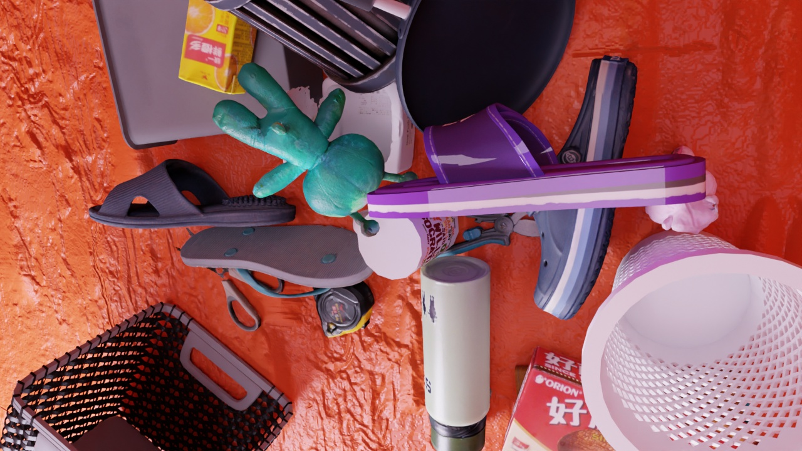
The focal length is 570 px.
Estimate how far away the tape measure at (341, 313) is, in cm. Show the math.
Edge pixels: (318, 314), (374, 298)
Actual span parallel to the image plane ~ 7.2 cm
Apparent span = sqrt((374 - 318)**2 + (314 - 298)**2) = 58 px
Depth = focal length * actual span / apparent span = 570 * 7.2 / 58 = 70.8 cm
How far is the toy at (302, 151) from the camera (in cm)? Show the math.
Edge pixels: (214, 108), (415, 179)
Actual span parallel to the image plane ~ 19.9 cm
Apparent span = sqrt((415 - 214)**2 + (179 - 108)**2) = 213 px
Depth = focal length * actual span / apparent span = 570 * 19.9 / 213 = 53.3 cm
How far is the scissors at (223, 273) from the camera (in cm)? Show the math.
Edge pixels: (186, 229), (284, 283)
Actual span parallel to the image plane ~ 14.9 cm
Apparent span = sqrt((284 - 186)**2 + (283 - 229)**2) = 112 px
Depth = focal length * actual span / apparent span = 570 * 14.9 / 112 = 75.8 cm
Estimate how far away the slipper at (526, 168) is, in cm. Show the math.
Edge pixels: (368, 195), (705, 178)
Actual span parallel to the image plane ~ 27.8 cm
Apparent span = sqrt((705 - 368)**2 + (195 - 178)**2) = 337 px
Depth = focal length * actual span / apparent span = 570 * 27.8 / 337 = 47.0 cm
